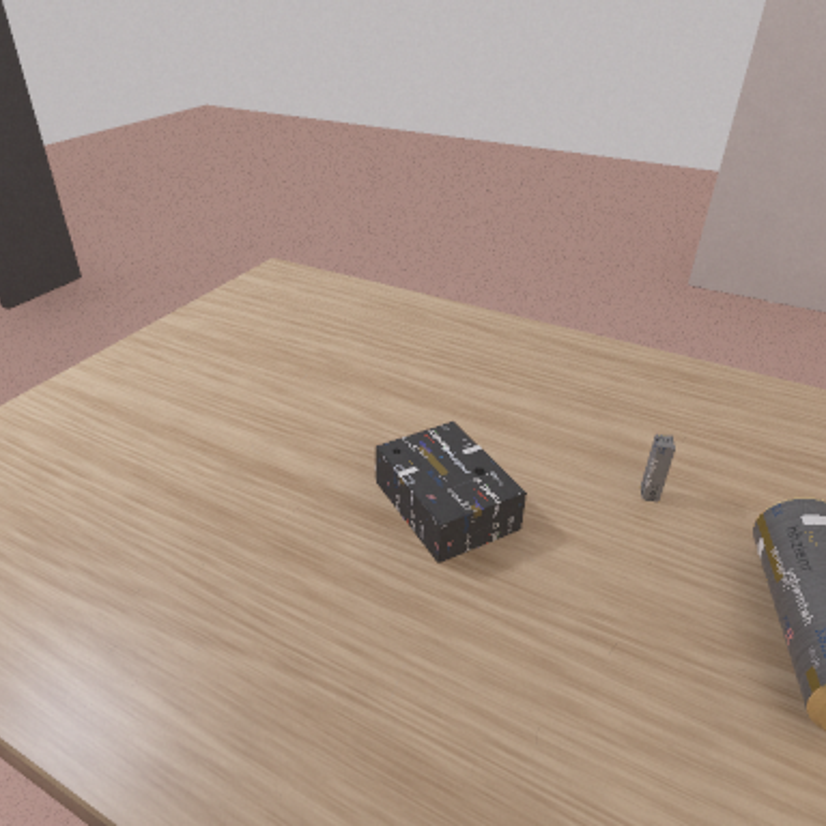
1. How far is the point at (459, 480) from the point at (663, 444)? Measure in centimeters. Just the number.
14.3
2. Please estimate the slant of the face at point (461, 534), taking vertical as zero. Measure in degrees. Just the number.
0
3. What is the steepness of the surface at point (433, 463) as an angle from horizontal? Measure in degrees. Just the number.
0
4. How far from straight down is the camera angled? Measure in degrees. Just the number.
55
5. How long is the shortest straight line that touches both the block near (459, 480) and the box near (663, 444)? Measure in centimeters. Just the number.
9.7
